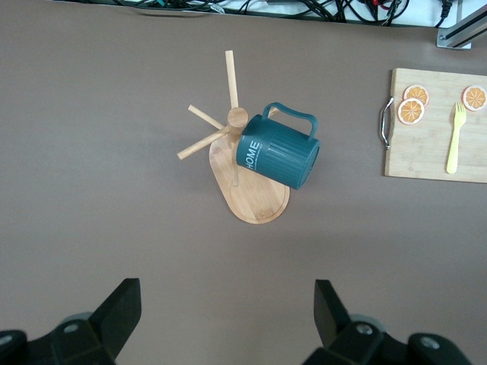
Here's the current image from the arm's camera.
Is the dark teal cup at (272, 150) left or right of the gripper, and by how much? A rough figure will do. Right: 5 cm.
Distance the end effector must still advance to come level with the dark teal cup at (272, 150)? A rough figure will do. 24 cm.
wrist view, how much up or down to line the jaws with the dark teal cup at (272, 150)? A rough figure will do. Up: 9 cm.
